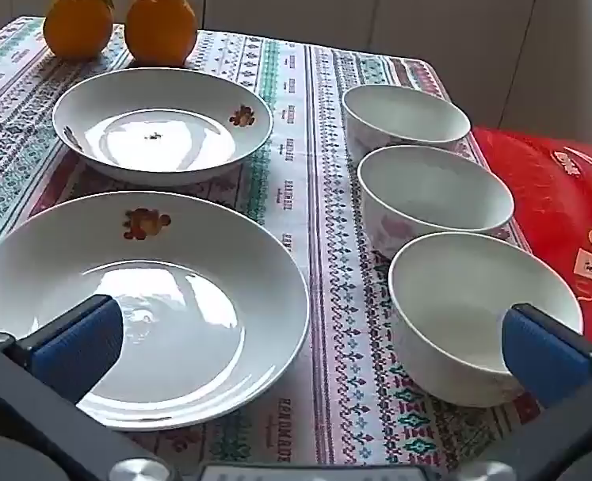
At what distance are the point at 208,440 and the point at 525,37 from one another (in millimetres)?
1294

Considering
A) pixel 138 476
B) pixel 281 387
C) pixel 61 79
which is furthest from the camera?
pixel 61 79

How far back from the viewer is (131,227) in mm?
367

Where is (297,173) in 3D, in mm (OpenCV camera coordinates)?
(1, -55, 479)

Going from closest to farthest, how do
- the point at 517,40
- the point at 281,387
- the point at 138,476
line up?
the point at 138,476 < the point at 281,387 < the point at 517,40

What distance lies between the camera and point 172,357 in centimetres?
30.3

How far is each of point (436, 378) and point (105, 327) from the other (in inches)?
7.85

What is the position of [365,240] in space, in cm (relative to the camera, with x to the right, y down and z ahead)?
(4.9, 0.0, 41.8)

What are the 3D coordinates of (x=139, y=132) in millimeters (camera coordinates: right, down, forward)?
(-134, -90, 485)

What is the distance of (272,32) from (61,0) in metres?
0.745

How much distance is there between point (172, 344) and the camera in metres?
0.312

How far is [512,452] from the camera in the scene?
63mm

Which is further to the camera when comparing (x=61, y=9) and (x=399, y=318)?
(x=61, y=9)

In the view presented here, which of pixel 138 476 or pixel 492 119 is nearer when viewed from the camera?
pixel 138 476

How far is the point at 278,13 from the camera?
1.221 m

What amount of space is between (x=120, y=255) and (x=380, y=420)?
0.606 feet

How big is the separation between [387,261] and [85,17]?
41.4 centimetres

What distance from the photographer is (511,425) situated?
29.6 cm

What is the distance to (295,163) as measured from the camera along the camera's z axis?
491 millimetres

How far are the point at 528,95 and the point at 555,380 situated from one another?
130.9 centimetres

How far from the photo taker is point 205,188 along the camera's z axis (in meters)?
0.444

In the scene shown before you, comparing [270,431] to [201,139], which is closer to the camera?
[270,431]

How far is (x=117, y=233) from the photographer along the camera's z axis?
363mm
